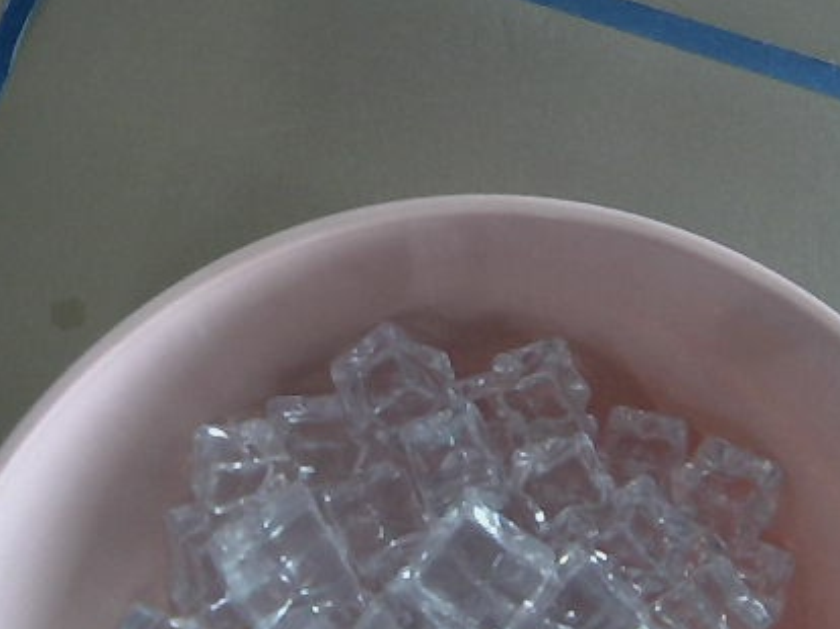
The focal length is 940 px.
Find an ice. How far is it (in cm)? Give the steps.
Position in the image: (727, 485)
Endpoints: (694, 454), (770, 521)
Size in the image = √((770 - 694)² + (521 - 454)²) = 101 px
Actual size ≈ 2.2 cm
Distance = focal length · actual size / size in the image = 940 · 2.2 / 101 = 20.5 cm
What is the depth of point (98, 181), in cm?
27.0
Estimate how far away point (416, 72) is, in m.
0.279
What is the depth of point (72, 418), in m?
0.168
